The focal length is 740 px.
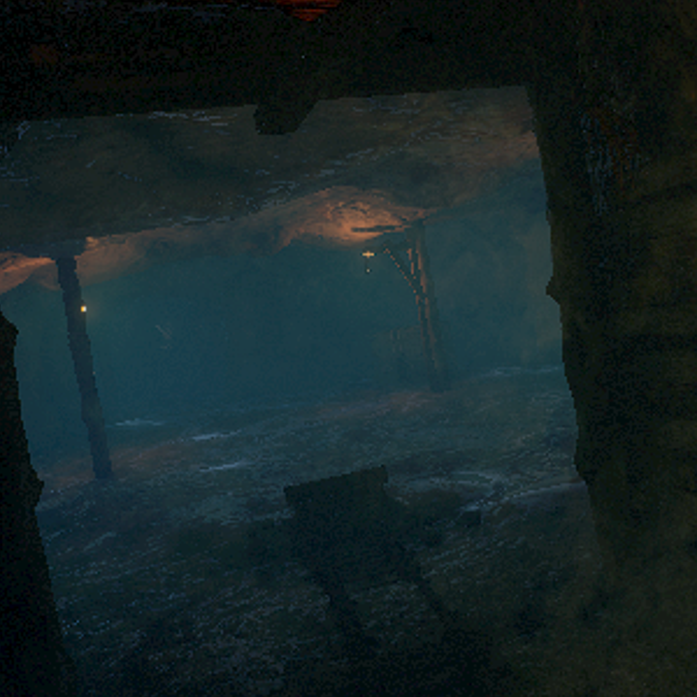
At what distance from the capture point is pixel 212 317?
99.9 feet

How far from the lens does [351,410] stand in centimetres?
1955

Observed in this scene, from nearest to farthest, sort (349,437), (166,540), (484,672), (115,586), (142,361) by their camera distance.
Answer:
1. (484,672)
2. (115,586)
3. (166,540)
4. (349,437)
5. (142,361)

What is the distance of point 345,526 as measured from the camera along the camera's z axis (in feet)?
27.9

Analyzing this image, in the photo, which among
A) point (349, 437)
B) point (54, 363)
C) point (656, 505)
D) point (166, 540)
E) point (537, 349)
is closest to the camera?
point (656, 505)

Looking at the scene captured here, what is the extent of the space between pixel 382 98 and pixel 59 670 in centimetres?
634

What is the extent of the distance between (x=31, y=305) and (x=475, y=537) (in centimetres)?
1933

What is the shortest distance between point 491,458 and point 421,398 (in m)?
7.70

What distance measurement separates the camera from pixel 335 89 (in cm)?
476

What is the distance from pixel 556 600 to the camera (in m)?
6.05

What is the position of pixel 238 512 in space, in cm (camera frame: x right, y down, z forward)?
(-156, 235, 1091)

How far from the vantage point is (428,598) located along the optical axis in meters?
6.36

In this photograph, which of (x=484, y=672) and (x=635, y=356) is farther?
(x=635, y=356)

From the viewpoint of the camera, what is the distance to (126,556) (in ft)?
32.6

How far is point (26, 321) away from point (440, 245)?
45.1ft

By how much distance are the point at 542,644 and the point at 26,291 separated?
18.8 metres

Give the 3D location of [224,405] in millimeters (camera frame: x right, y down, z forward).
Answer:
(-4326, 1975, 26688)

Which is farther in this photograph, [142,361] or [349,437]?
[142,361]

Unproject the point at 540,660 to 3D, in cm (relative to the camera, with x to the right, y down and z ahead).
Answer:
(138, 222, 530)

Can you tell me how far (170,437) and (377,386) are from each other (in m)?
6.96

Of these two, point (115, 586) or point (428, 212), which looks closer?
point (115, 586)

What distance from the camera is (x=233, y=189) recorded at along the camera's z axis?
1131 centimetres

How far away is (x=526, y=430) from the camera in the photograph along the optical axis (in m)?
13.2
